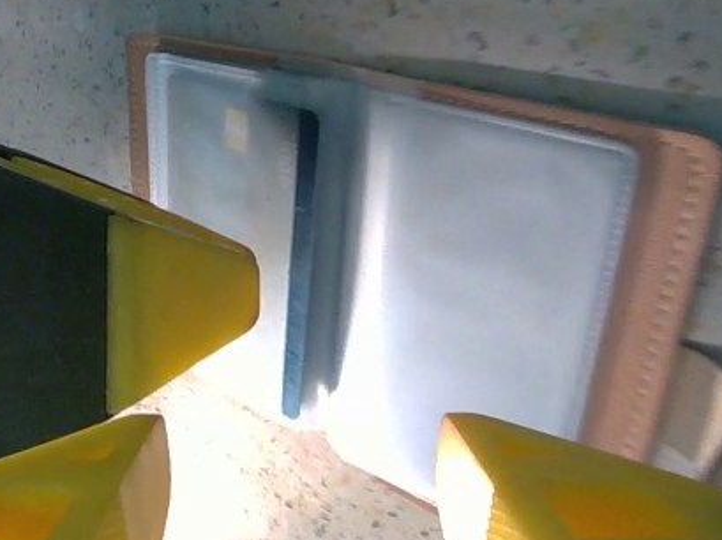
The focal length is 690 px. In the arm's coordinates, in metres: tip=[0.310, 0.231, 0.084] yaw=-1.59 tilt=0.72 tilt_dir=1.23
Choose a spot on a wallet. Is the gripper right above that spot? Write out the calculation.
Wallet: at (502, 274)
Spot straight below the gripper: (500, 303)
Offset right in the picture ≈ 0.000 m
Offset up in the picture ≈ 0.006 m
Picture right, in the arm's axes = (cos(yaw), sin(yaw)) = (cos(-1.59), sin(-1.59)) = (-0.019, -1.000)
Picture up, in the arm's axes = (-sin(yaw), cos(yaw)) = (1.000, -0.019)
Move = offset right * picture right + offset up * picture up = 0.000 * (-0.019, -1.000) + 0.006 * (1.000, -0.019) = (0.006, 0.000) m
Target = tip + move = (0.310, 0.231) + (0.006, 0.000) = (0.316, 0.231) m
Length of the move = sqrt(0.006^2 + 0.000^2) = 0.006 m
Lined up (within 0.02 m)? 0.006 < 0.02, so yes
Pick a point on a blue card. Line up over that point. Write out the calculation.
Blue card: at (300, 256)
Spot straight below the gripper: (500, 303)
Offset right in the picture ≈ -0.051 m
Offset up in the picture ≈ -0.001 m
Picture right, in the arm's axes = (cos(yaw), sin(yaw)) = (cos(-1.59), sin(-1.59)) = (-0.019, -1.000)
Picture up, in the arm's axes = (-sin(yaw), cos(yaw)) = (1.000, -0.019)
Move = offset right * picture right + offset up * picture up = -0.051 * (-0.019, -1.000) + (-0.001) * (1.000, -0.019) = (0.000, 0.051) m
Target = tip + move = (0.310, 0.231) + (0.000, 0.051) = (0.310, 0.282) m
Length of the move = sqrt(0.000^2 + 0.051^2) = 0.051 m
Lined up before the move (within 0.02 m)? 0.051 >= 0.02, so no
